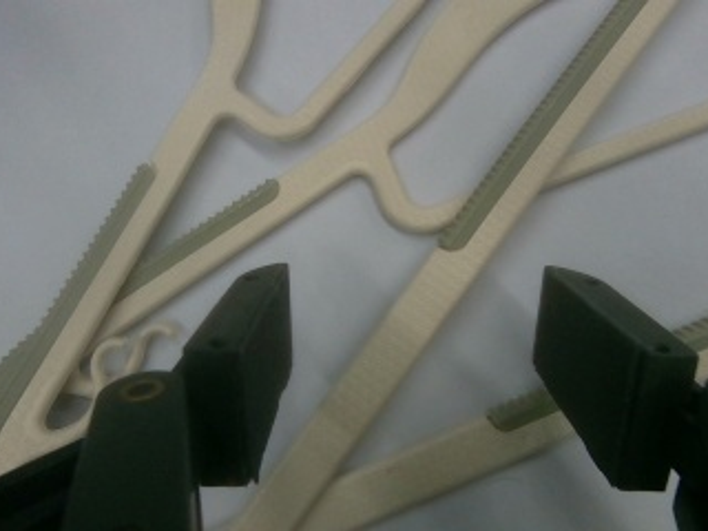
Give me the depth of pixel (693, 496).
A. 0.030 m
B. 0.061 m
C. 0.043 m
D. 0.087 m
B
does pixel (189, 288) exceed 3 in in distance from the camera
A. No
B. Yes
B
